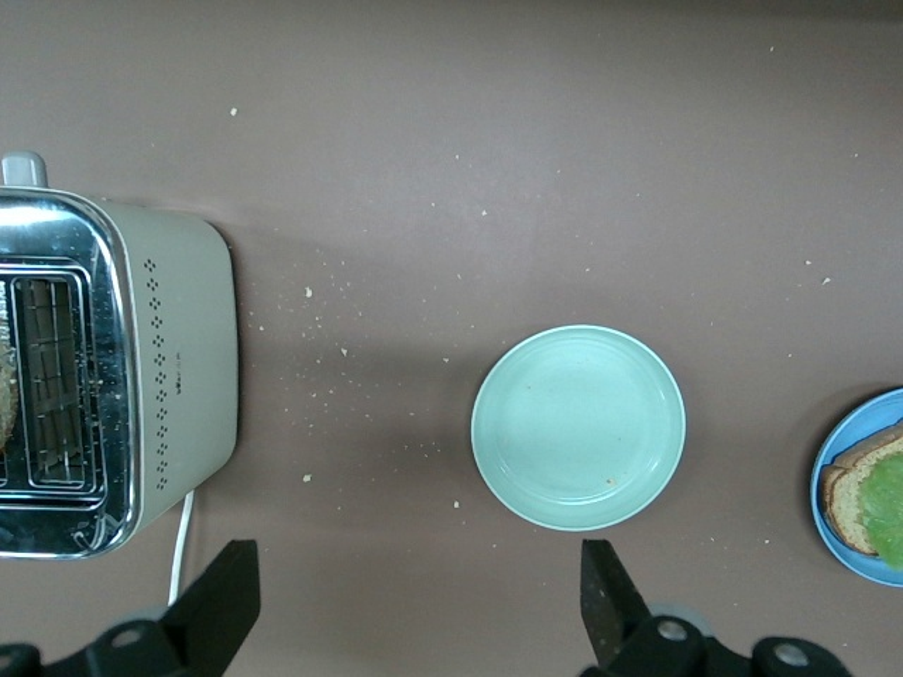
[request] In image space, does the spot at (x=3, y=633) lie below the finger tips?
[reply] yes
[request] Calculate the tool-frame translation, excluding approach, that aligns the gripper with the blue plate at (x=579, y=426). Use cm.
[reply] 12.7 right, 4.7 down
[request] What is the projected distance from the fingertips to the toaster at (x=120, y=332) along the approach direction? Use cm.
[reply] 18.6
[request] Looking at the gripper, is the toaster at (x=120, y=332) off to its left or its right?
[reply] left
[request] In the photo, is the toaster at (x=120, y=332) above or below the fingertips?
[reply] above
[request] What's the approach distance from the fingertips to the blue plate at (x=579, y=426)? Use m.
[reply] 0.354
